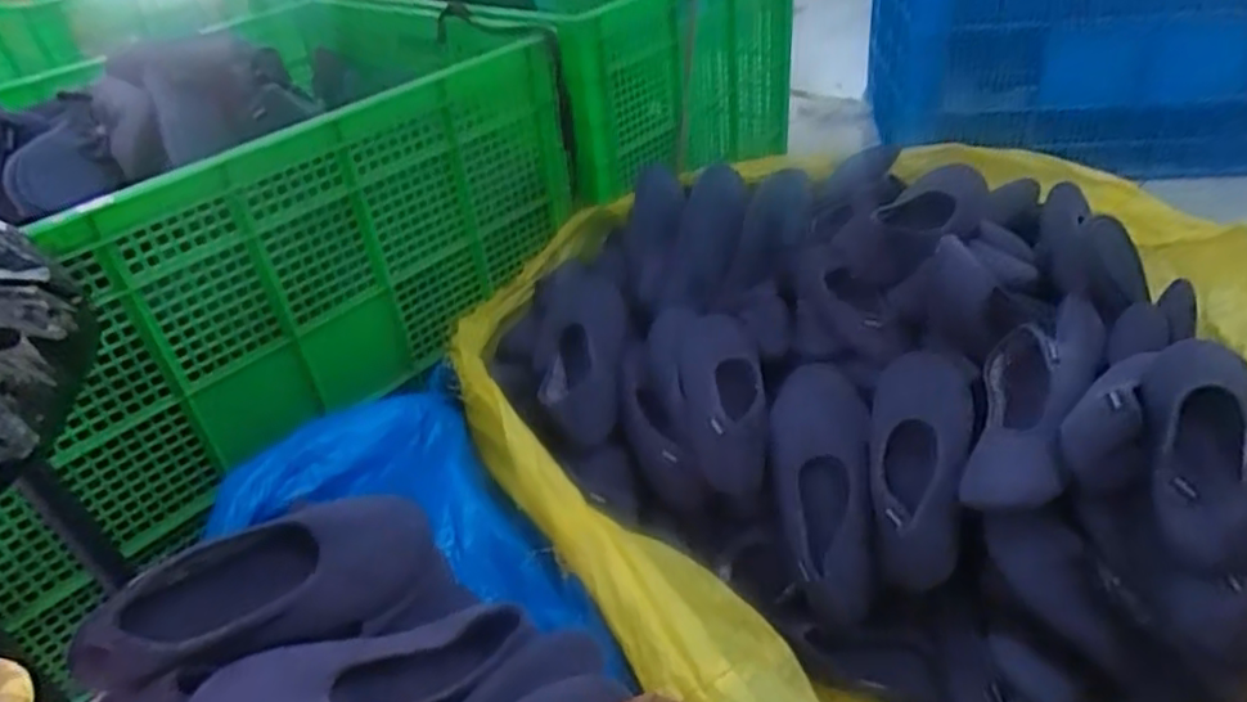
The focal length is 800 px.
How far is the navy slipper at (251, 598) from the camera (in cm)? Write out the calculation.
Edges: (67, 655), (430, 533)
Actual size across the view: about 29.3 cm
Apparent size = sqrt((430 - 67)^2 + (655 - 533)^2) = 383 px
Depth = focal length * actual size / apparent size = 800 * 29.3 / 383 = 61.2 cm
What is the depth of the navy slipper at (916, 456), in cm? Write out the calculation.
Edges: (928, 350), (912, 591)
Actual size across the view: about 26.1 cm
Apparent size = sqrt((928 - 912)^2 + (591 - 350)^2) = 242 px
Depth = focal length * actual size / apparent size = 800 * 26.1 / 242 = 86.3 cm
